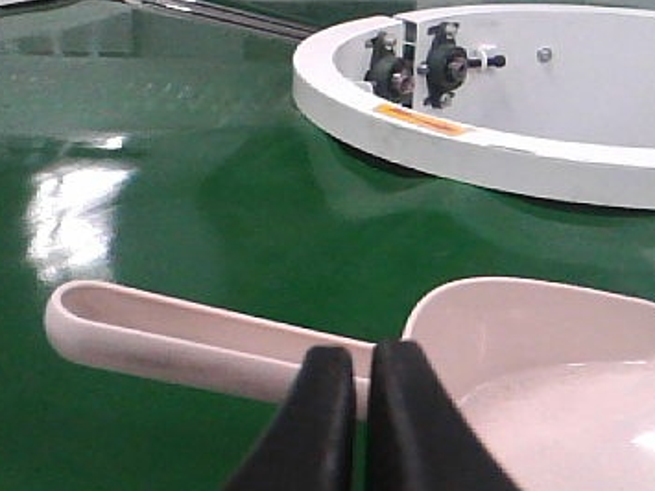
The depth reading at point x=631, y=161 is 61.6 centimeters.
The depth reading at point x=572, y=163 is 61.8 centimeters.
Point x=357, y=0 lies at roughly 137.1 centimeters from the camera.
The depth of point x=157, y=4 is 128.4 centimeters.
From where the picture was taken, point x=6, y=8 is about 122.1 centimeters away.
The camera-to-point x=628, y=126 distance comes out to 114.4 centimeters.
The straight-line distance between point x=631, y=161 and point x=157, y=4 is 85.4 centimeters.
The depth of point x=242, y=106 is 83.0 centimeters.
